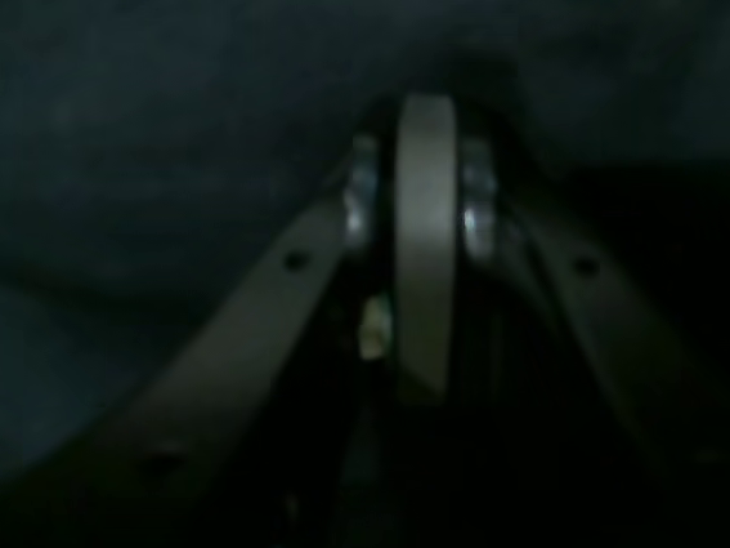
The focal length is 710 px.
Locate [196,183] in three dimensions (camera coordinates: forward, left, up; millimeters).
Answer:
(142, 33, 18)

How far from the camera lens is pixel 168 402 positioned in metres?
0.067

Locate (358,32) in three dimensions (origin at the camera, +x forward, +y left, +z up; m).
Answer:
(0.126, 0.001, 0.044)

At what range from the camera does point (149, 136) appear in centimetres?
14.1

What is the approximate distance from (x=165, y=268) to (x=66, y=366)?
0.094ft

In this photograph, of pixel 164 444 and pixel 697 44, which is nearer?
pixel 164 444

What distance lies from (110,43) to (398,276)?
0.262ft

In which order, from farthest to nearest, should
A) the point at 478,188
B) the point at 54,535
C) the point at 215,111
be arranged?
1. the point at 215,111
2. the point at 478,188
3. the point at 54,535

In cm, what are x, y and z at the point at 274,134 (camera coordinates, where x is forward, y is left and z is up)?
(13.7, 1.7, 2.7)

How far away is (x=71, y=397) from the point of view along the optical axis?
0.153m

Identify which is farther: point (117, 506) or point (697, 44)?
point (697, 44)

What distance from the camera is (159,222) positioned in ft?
0.480

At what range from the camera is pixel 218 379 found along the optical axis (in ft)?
0.228

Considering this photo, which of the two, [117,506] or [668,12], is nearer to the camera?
[117,506]

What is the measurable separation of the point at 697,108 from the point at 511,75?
3.2 centimetres

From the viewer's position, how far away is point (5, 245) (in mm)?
152

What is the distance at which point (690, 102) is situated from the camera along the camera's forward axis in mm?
111

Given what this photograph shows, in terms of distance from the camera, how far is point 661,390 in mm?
64

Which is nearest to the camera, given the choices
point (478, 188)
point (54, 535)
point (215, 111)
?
point (54, 535)

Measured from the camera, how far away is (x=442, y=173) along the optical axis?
0.096 meters

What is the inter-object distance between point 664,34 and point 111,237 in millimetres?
112
